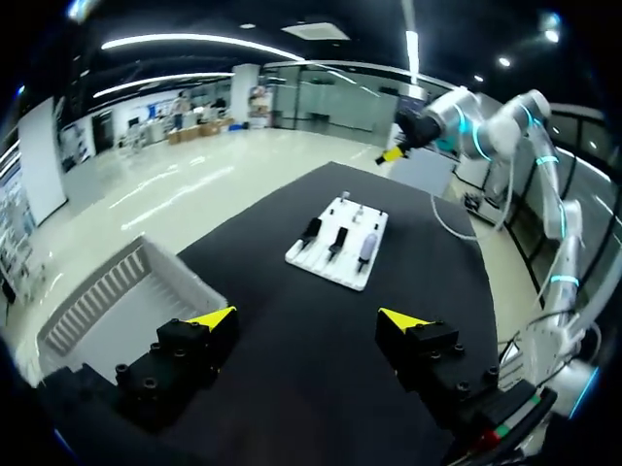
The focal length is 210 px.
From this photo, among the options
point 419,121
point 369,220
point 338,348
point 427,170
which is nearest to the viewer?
point 338,348

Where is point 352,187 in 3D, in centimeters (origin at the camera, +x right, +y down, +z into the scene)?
(13.5, -17.1, 69.7)

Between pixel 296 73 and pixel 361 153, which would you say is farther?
pixel 296 73

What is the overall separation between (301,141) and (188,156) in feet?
8.114

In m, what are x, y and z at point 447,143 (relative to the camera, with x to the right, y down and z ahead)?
(1.881, -1.316, 2.212)

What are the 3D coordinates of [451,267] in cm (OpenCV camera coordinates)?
(33.0, 7.4, 40.8)

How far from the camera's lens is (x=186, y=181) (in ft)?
7.927

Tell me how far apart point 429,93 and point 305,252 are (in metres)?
5.184

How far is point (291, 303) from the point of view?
1.006 ft

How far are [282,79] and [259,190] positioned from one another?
16.151 feet

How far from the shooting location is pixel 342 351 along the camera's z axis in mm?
247

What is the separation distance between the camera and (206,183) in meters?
2.365

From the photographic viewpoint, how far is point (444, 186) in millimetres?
2208

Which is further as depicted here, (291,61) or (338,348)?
(291,61)

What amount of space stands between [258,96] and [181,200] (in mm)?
4686

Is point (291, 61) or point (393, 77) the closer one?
point (393, 77)

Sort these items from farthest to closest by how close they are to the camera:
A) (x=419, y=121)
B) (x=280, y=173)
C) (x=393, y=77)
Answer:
1. (x=393, y=77)
2. (x=280, y=173)
3. (x=419, y=121)

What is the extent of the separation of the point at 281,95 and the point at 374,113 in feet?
9.424

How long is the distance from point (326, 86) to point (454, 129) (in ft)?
18.094

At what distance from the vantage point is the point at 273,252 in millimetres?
394

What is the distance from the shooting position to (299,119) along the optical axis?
5.201 metres

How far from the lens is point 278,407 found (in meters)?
0.177

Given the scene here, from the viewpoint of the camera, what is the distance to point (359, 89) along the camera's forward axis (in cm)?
412.4
